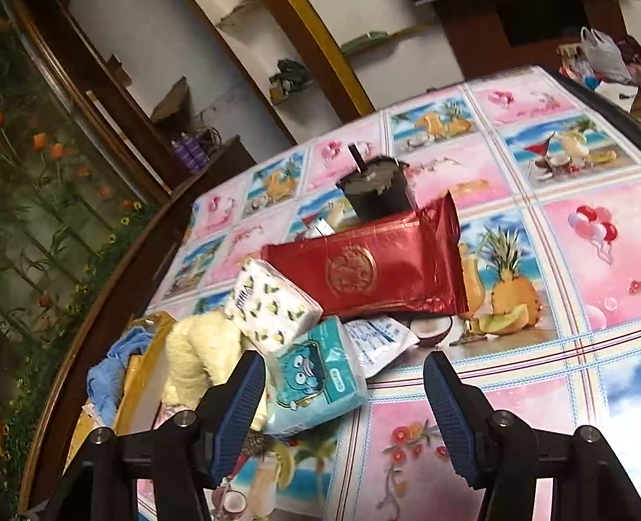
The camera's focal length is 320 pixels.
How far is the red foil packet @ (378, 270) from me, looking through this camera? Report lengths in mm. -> 211
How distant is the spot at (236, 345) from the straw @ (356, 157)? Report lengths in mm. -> 188
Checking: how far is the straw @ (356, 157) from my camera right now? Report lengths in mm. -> 272
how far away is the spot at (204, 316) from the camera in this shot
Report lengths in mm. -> 246
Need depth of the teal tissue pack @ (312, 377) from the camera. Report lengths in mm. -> 172
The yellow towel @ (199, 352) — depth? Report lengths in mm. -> 212
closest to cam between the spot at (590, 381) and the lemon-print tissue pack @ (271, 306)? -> spot at (590, 381)
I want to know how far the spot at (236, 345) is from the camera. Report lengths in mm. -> 208
